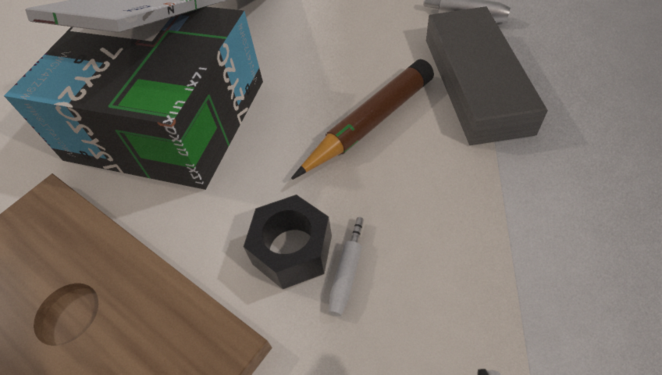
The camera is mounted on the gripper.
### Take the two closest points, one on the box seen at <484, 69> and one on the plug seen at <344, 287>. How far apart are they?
0.069 m

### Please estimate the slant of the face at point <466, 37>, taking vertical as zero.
90 degrees

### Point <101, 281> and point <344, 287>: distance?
0.100 m

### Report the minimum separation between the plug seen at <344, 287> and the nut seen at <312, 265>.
0.005 m

